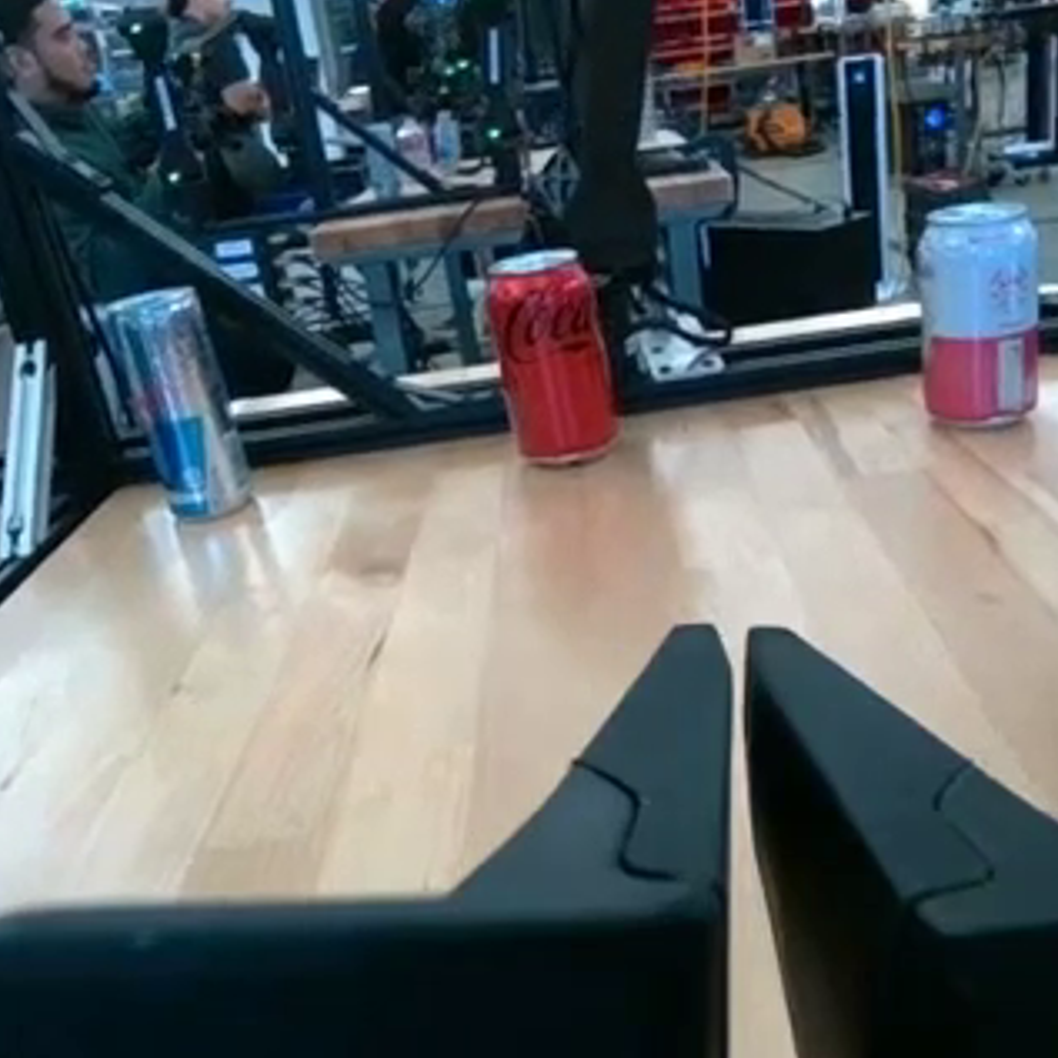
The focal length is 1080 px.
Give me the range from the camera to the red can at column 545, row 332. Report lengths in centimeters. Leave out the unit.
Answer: 62.8
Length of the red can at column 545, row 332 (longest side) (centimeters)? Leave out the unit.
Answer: 12.4
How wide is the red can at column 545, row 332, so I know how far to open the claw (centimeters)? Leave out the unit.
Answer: 6.4
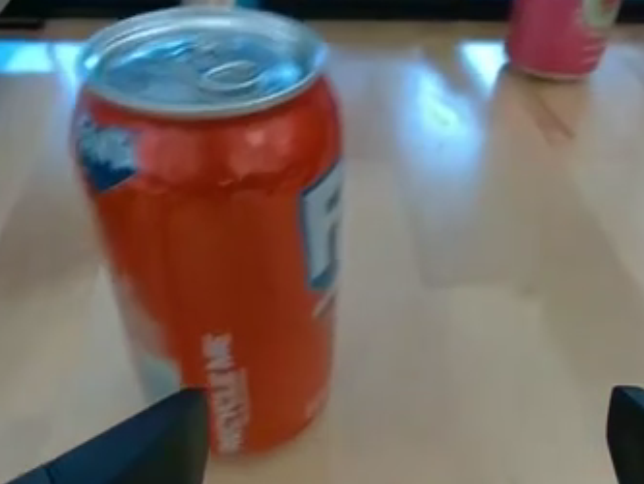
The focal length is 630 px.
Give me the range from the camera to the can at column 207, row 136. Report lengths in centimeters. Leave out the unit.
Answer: 13.1
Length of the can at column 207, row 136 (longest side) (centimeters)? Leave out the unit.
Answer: 12.7
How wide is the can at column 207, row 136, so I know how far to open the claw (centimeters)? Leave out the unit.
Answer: 5.8
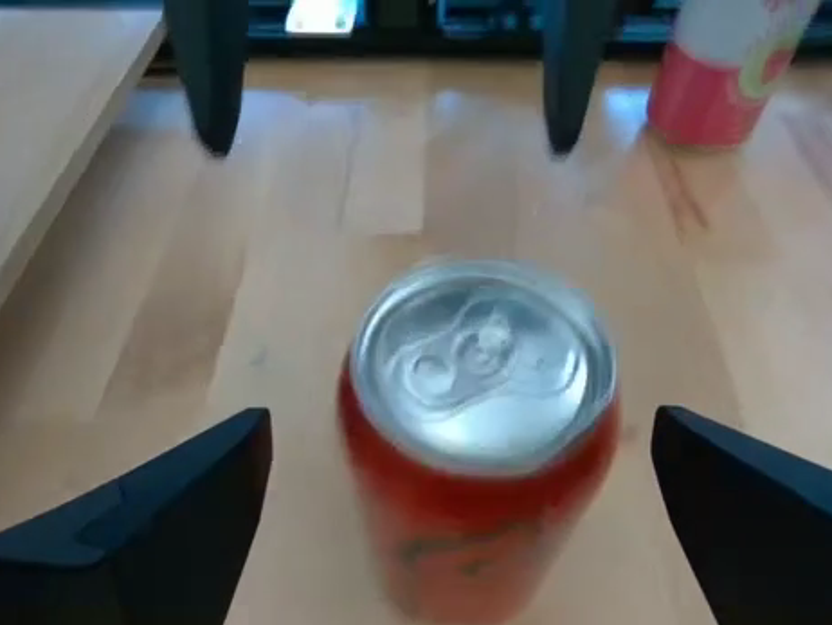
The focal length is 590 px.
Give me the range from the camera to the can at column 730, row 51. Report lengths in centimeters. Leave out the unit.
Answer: 30.8
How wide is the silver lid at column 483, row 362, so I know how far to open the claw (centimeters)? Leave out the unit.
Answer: 5.7
